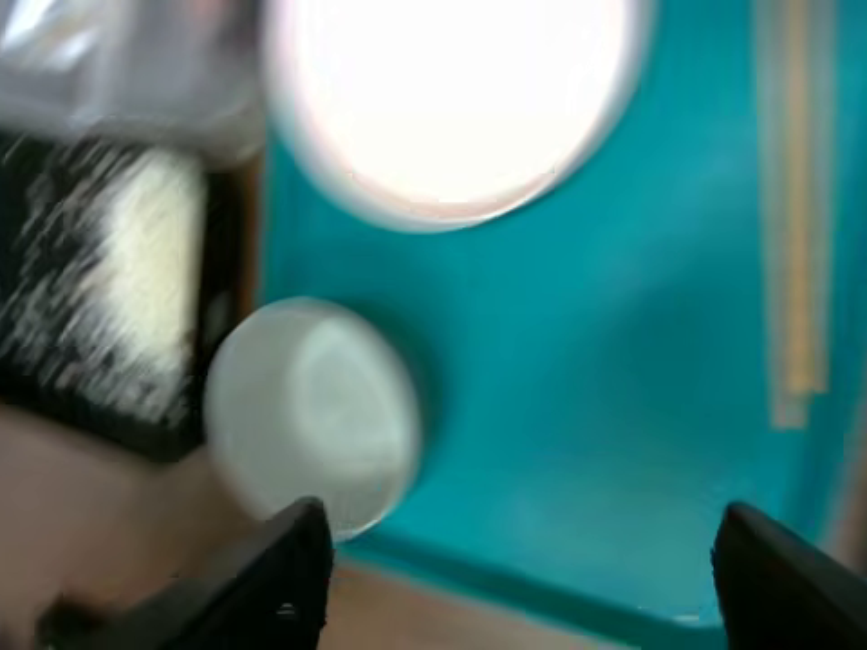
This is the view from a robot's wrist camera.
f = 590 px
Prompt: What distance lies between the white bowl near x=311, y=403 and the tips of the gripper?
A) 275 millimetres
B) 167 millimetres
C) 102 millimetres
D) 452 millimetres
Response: A

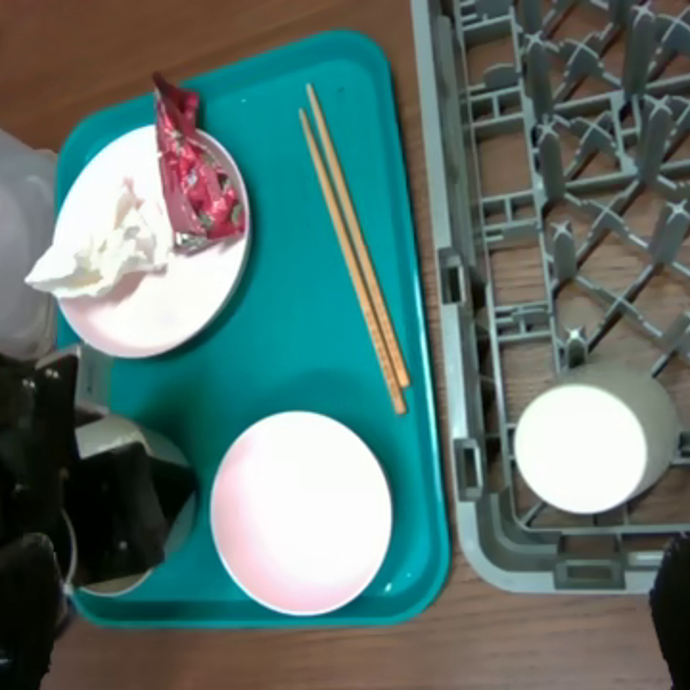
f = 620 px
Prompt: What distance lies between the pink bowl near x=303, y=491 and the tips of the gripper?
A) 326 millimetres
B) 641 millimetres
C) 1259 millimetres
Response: A

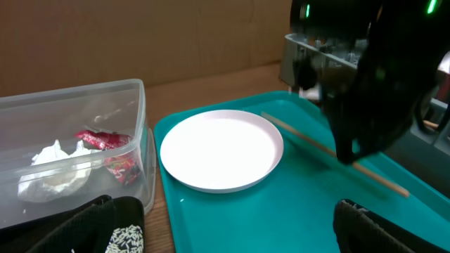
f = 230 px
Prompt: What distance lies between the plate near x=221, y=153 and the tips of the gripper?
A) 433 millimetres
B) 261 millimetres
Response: B

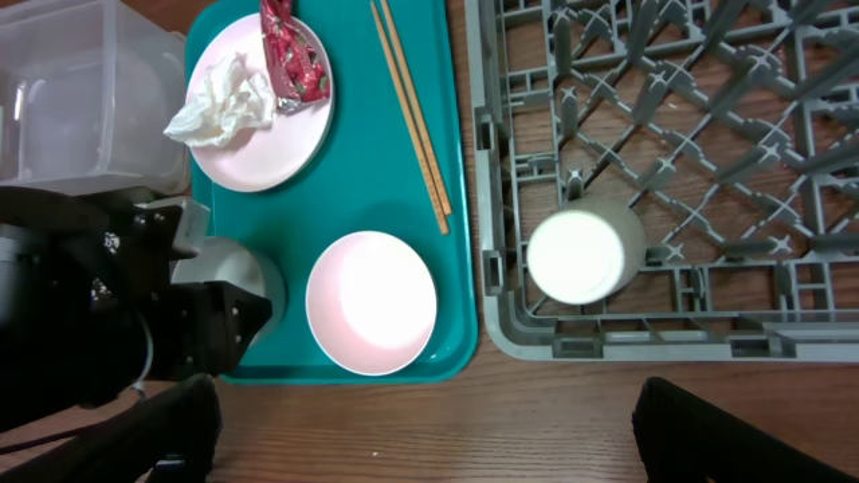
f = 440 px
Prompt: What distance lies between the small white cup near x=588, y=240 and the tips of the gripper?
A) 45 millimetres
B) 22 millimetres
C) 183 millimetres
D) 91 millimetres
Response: C

